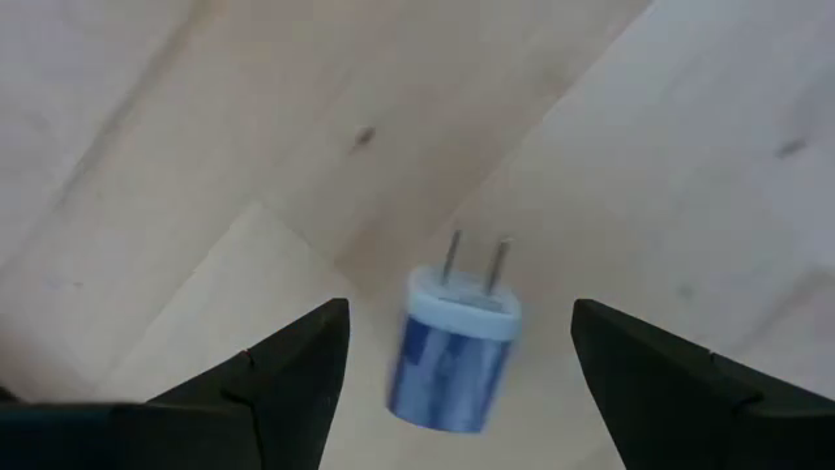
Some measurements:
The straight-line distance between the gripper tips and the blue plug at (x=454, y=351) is 1.3 centimeters.
